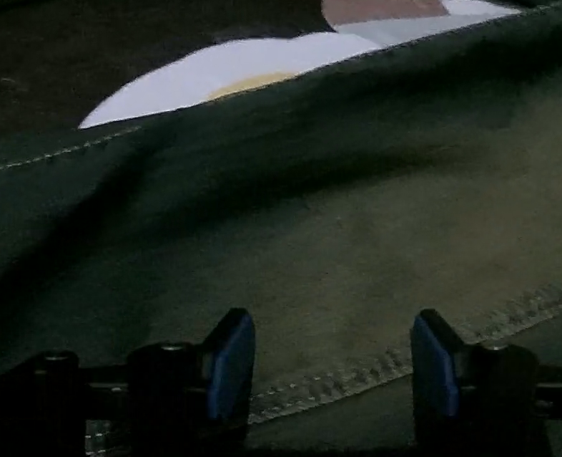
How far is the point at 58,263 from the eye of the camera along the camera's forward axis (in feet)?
0.573

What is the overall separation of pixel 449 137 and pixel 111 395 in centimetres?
16.5

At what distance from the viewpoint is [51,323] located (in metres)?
0.165

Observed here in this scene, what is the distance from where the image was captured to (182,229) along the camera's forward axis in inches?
7.34

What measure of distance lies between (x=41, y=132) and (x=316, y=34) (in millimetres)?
133

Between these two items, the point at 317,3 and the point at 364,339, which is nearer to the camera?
the point at 364,339

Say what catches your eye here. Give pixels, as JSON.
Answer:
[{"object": "dark green garment", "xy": [393, 213]}]

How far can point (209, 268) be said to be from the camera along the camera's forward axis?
17.9 cm

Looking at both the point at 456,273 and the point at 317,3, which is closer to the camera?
the point at 456,273

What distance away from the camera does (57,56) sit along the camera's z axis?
0.227 m

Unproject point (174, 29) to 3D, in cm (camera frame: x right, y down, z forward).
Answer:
(-5.2, -9.4, 24.1)

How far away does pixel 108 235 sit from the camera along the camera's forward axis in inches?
7.13

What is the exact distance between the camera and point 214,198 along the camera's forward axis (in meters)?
0.188

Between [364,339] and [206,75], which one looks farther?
[206,75]

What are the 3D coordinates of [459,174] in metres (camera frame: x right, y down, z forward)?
(0.068, -0.021, 0.199)

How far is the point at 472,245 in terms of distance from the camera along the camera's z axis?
0.602 feet

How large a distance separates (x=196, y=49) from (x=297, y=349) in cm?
14.5

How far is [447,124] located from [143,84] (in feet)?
0.421
